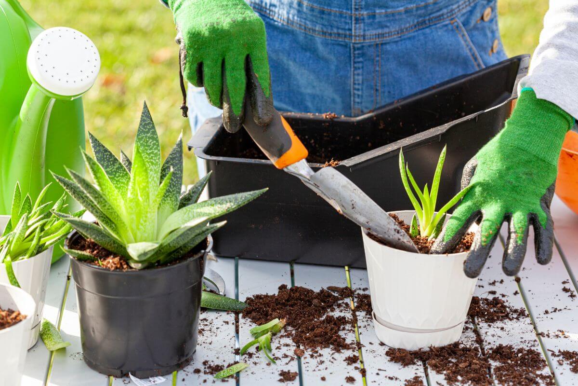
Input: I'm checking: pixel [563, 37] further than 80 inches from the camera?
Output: No.
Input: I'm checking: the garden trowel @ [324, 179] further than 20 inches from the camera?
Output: Yes.
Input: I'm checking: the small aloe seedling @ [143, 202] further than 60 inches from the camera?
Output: No.
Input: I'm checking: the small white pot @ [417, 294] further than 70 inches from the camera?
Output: No.
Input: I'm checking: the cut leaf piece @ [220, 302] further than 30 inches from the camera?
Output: Yes.
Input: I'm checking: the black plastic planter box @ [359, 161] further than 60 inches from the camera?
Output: No.
